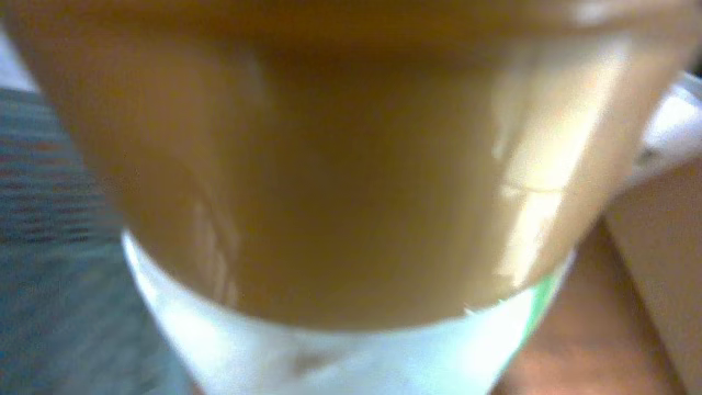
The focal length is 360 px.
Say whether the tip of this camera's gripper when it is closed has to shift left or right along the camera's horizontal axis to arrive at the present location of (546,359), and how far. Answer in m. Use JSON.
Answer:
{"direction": "right", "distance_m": 0.406}

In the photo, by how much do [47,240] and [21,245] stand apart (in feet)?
0.080

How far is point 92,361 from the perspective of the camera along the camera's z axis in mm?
410

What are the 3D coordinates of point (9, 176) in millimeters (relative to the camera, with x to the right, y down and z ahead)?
(-347, -23, 356)

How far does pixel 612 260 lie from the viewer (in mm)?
1006

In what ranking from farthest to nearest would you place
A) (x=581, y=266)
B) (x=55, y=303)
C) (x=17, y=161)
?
1. (x=581, y=266)
2. (x=55, y=303)
3. (x=17, y=161)

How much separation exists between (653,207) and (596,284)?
0.312 metres

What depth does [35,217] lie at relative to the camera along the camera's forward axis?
1.393ft

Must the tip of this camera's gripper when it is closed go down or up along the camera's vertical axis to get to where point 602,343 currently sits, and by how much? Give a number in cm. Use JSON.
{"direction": "down", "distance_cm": 30.8}

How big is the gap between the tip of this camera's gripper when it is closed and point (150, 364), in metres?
0.455

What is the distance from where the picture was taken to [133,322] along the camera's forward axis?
445 millimetres

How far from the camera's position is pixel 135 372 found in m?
0.424

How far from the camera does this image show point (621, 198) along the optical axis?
1126 mm

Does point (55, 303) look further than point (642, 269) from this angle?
No

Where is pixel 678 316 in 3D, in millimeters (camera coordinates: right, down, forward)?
(782, 283, 846)

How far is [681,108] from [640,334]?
1.827 ft

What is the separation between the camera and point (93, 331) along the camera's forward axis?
422mm

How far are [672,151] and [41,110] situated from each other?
128.5 cm

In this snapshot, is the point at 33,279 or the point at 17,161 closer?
the point at 17,161

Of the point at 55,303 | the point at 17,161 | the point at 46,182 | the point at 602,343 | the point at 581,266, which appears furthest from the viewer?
the point at 581,266

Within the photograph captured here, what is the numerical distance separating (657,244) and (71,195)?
4.206 ft

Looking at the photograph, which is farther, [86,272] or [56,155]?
[86,272]

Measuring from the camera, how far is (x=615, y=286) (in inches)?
37.49

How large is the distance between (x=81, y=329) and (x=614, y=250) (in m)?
1.255

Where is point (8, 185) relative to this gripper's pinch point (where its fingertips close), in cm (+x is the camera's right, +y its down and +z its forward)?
(-35.9, -4.7, 27.3)

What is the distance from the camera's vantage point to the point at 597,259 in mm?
980

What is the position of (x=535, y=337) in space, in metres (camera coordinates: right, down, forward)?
(0.389, 0.295, 0.750)
